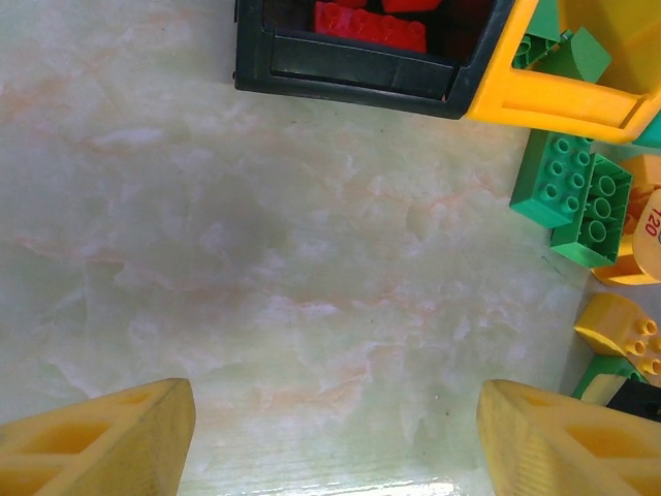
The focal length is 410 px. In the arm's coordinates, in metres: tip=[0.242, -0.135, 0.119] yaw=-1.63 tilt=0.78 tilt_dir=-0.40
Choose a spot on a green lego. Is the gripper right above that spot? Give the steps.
Green lego: pixel (614, 366)
Spot straight below the gripper: (267, 354)
Error right in the image ≈ 0.203 m
Error up in the image ≈ -0.008 m
Image right, in the arm's axes = (cos(yaw), sin(yaw)) = (cos(-1.63), sin(-1.63)) = (-0.059, -0.998)
Image up, in the arm's axes = (-sin(yaw), cos(yaw)) = (0.998, -0.059)
Move = error right · image right + error up · image up = 0.203 · (-0.059, -0.998) + (-0.008) · (0.998, -0.059) = (-0.020, -0.202) m
Goal = tip + move = (0.242, -0.135) + (-0.020, -0.202) = (0.222, -0.337) m
Length of the move = √((-0.020)² + (-0.202)²) = 0.203 m
Lined up (within 0.02 m)? 0.203 ≥ 0.02, so no
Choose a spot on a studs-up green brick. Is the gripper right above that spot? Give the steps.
Studs-up green brick: pixel (552, 181)
Spot straight below the gripper: (267, 354)
Error right in the image ≈ 0.160 m
Error up in the image ≈ 0.100 m
Image right, in the arm's axes = (cos(yaw), sin(yaw)) = (cos(-1.63), sin(-1.63)) = (-0.059, -0.998)
Image up, in the arm's axes = (-sin(yaw), cos(yaw)) = (0.998, -0.059)
Move = error right · image right + error up · image up = 0.160 · (-0.059, -0.998) + 0.100 · (0.998, -0.059) = (0.090, -0.166) m
Goal = tip + move = (0.242, -0.135) + (0.090, -0.166) = (0.332, -0.301) m
Length of the move = √(0.090² + (-0.166)²) = 0.189 m
Lined up (within 0.02 m)? 0.189 ≥ 0.02, so no
